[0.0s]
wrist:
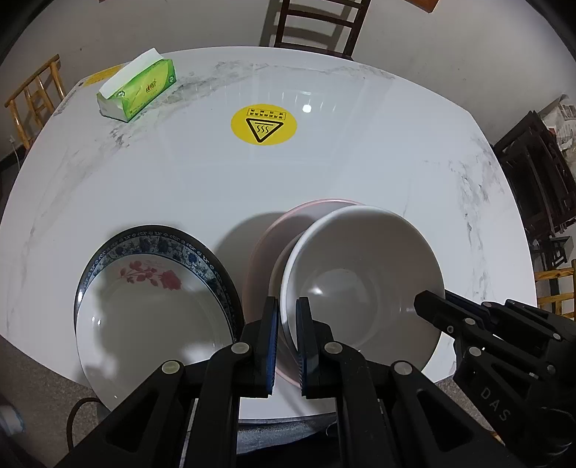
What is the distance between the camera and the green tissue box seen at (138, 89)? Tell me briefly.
Its depth is about 26.0 cm.
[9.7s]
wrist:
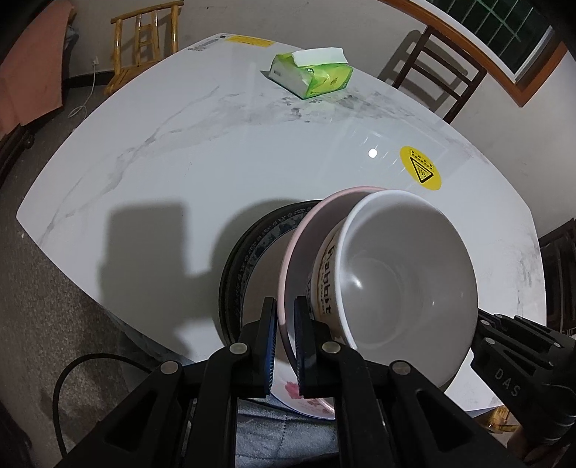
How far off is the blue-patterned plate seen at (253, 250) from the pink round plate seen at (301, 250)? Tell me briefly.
The distance is about 6.6 cm.
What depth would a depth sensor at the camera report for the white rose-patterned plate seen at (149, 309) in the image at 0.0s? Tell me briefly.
That's 19.1 cm.
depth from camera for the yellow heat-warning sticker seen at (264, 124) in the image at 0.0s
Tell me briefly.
31.1 cm, roughly.
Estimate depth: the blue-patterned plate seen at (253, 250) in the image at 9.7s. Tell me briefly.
Its depth is about 18.7 cm.
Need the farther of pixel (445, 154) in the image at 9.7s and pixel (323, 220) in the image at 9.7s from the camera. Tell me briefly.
Pixel (445, 154) in the image at 9.7s is the farther one.
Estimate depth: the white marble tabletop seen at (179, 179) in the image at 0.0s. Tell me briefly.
It's 25.8 cm away.
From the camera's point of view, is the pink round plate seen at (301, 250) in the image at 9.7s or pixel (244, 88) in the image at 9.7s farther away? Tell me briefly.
Pixel (244, 88) in the image at 9.7s, I'd say.
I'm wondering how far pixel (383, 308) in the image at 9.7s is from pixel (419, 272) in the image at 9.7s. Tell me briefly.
Approximately 3.9 cm.
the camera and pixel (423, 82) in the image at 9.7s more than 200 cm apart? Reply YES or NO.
NO
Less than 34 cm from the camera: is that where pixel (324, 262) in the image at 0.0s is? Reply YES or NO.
YES
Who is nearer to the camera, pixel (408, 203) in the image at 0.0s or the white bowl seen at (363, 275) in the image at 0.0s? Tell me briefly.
The white bowl seen at (363, 275) in the image at 0.0s, by the look of it.
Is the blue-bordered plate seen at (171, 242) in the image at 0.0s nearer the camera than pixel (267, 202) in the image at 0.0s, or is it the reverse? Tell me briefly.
The blue-bordered plate seen at (171, 242) in the image at 0.0s, I think.
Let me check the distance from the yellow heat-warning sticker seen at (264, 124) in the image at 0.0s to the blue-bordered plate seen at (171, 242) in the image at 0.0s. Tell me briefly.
21.7 cm or so.
